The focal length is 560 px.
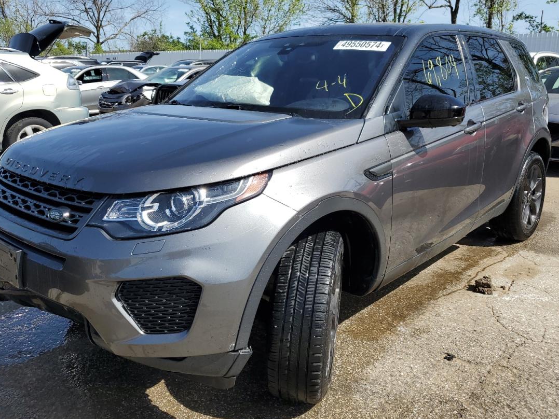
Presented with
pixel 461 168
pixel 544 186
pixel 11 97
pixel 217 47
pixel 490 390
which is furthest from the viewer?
pixel 217 47

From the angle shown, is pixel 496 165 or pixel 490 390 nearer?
pixel 490 390

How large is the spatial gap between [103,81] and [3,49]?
5164mm

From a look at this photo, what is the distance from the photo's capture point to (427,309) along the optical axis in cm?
342

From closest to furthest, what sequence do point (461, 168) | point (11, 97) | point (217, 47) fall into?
point (461, 168) < point (11, 97) < point (217, 47)

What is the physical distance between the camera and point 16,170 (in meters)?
2.41

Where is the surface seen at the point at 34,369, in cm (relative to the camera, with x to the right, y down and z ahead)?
(-120, 78, 274)

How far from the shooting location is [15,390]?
2.56 meters

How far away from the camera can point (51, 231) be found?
6.89ft

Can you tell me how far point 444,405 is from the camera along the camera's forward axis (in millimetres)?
2454

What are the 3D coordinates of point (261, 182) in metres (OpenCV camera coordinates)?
(-0.07, -0.10, 2.08)

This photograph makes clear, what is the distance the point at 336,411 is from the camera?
2.43 meters

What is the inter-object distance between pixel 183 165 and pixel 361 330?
5.27 ft

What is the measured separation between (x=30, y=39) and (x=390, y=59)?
7951mm

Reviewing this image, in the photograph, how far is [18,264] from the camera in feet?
7.02

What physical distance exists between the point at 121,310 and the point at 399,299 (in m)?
2.08

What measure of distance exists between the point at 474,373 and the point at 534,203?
2.46 metres

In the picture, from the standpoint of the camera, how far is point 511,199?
4.22 meters

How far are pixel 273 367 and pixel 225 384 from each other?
0.22m

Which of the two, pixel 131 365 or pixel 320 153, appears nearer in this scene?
pixel 320 153

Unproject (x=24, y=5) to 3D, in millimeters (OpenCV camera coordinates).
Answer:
(-20328, -16251, 44251)

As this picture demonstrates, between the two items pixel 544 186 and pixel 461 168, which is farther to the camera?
pixel 544 186

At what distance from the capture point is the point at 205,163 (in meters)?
2.05
